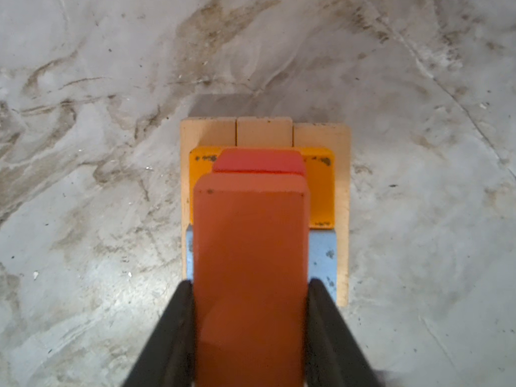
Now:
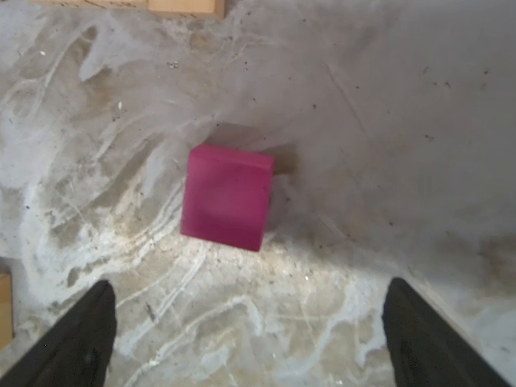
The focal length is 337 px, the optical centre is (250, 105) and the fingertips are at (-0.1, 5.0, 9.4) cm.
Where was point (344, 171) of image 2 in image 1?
out of view
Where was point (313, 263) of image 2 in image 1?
out of view
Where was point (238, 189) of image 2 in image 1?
out of view
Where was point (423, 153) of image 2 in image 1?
[497, 381]
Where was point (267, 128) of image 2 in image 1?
[380, 368]
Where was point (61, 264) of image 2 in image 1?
out of view
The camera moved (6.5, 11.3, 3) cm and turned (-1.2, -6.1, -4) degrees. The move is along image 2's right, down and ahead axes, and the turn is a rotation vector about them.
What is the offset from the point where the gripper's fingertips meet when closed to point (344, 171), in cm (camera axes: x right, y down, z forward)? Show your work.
Same point in image 1: out of view, so can't triangulate
Depth by eye ~ 12.5 cm
Right of the camera = (x - centre x) * depth / focal length = (344 - 250) * 12.5 / 337 = 3.5 cm
Down from the camera = (y - centre y) * depth / focal length = (171 - 105) * 12.5 / 337 = 2.4 cm
From the fingertips = (right, down, depth) - fingertips = (3.5, 2.4, 12.5) - (-0.1, 5.0, 9.4) = (3.6, -2.6, 3.1) cm
Would the fingertips close on that exact spot? no
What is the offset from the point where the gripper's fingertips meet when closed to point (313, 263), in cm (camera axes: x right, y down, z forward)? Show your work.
Same point in image 1: out of view, so can't triangulate
Depth by eye ~ 13.0 cm
Right of the camera ~ 2.4 cm
Down from the camera ~ 5.7 cm
From the fingertips = (right, down, depth) - fingertips = (2.4, 5.7, 13.0) - (-0.1, 5.0, 9.4) = (2.5, 0.7, 3.6) cm
Would the fingertips close on that exact spot? no
